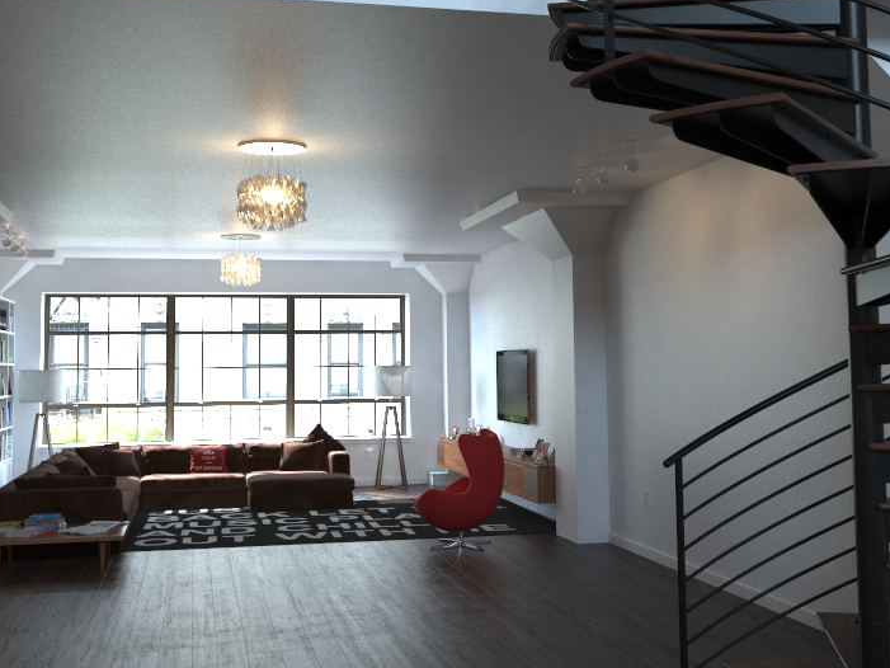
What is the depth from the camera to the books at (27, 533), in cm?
894.1
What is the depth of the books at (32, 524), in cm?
934.8
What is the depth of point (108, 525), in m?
9.38
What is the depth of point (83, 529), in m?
9.01
